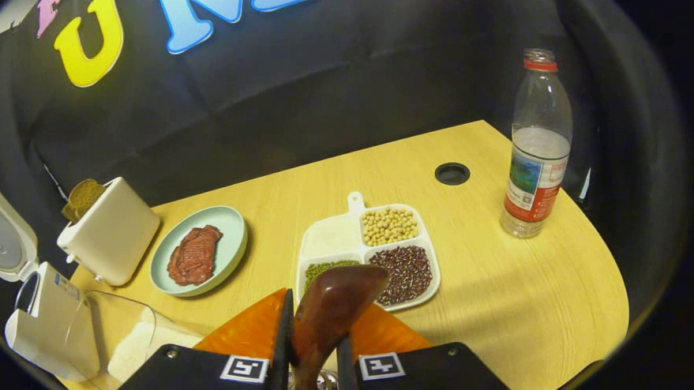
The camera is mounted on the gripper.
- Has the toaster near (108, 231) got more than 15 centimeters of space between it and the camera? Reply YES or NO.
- YES
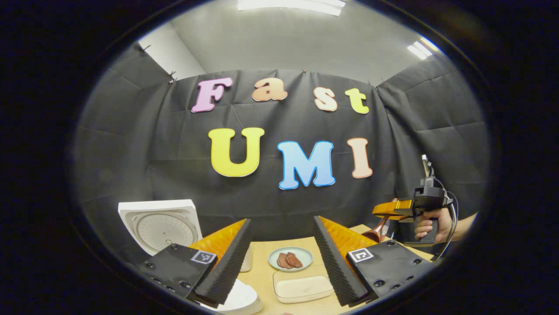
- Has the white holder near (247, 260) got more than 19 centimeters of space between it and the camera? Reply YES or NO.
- YES
